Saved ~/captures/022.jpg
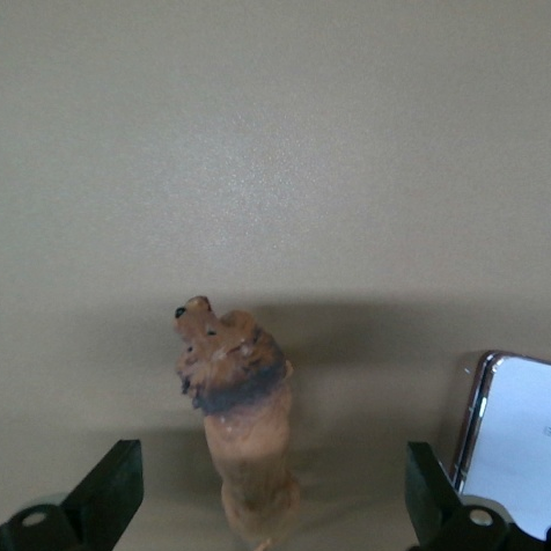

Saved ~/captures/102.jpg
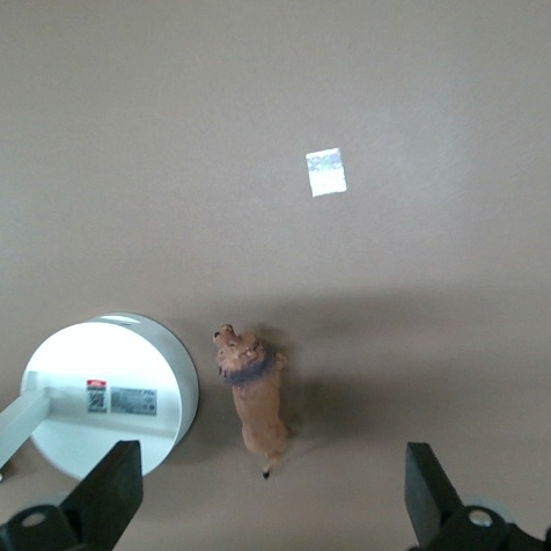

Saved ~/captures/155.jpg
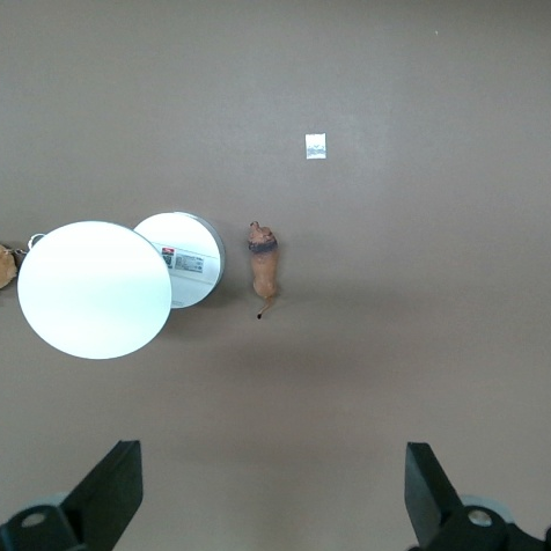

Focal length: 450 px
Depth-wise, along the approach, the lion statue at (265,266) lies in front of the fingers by 370 millimetres.
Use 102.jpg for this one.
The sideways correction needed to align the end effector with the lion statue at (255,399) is 20 millimetres left.
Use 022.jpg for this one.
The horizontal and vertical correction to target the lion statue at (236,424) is 12 millimetres left and 17 millimetres up.
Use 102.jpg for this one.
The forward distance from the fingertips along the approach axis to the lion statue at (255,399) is 113 millimetres.
